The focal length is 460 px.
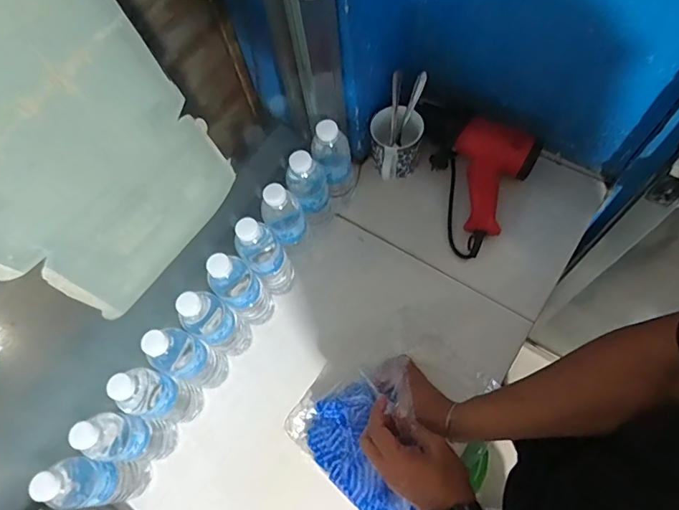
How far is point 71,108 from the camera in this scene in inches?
14.52

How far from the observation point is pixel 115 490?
1.955 feet

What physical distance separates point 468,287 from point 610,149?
0.323m

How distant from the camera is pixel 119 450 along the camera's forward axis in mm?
562

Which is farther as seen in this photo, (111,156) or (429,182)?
(429,182)

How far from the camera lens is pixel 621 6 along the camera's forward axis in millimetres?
600

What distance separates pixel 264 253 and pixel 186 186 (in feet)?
0.524

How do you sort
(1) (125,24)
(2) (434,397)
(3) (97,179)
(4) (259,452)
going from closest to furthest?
(1) (125,24)
(3) (97,179)
(2) (434,397)
(4) (259,452)

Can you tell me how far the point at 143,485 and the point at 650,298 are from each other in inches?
53.93

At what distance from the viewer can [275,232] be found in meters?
0.669

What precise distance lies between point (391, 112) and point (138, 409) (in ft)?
1.985

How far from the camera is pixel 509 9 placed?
2.316 feet

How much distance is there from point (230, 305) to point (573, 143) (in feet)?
2.064

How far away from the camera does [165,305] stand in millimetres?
611

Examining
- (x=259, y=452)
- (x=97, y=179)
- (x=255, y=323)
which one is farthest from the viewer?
(x=255, y=323)

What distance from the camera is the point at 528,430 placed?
0.501 meters

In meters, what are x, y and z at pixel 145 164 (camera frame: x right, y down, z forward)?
(-0.197, -0.091, 0.465)

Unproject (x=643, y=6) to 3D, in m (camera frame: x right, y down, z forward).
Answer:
(0.379, -0.309, 0.585)

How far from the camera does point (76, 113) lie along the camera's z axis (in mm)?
374

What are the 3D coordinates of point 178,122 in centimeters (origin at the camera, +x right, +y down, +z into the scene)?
(-16.6, -13.7, 47.5)

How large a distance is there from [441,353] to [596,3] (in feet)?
1.741

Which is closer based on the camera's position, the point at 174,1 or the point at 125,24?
the point at 125,24
